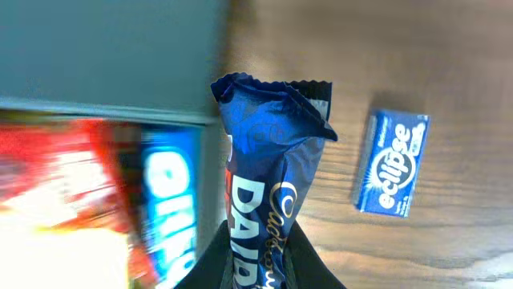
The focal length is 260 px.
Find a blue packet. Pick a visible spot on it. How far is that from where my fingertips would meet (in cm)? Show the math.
Where the fingertips would meet: at (253, 238), depth ≈ 9.5 cm
Blue packet: at (396, 136), depth ≈ 18.5 cm
Forward = object depth - fingertip depth = 18.5 - 9.5 = 9.0 cm
Right of the fingertips ≈ 10.2 cm
Down from the fingertips ≈ -4.0 cm
Distance = sqrt(forward^2 + right^2 + down^2) = sqrt(9.0^2 + 10.2^2 + (-4.0)^2) = 14.2 cm
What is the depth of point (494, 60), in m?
0.199
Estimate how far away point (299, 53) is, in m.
0.201
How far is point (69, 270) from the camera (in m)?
0.155
